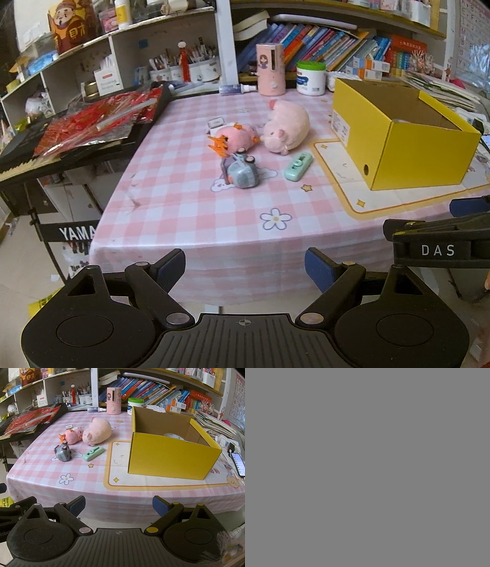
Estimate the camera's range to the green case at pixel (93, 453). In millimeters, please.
327
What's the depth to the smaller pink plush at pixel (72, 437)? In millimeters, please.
359
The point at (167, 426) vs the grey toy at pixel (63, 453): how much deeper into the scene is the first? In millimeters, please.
95
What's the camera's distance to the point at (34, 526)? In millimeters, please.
47
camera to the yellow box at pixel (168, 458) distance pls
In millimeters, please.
246
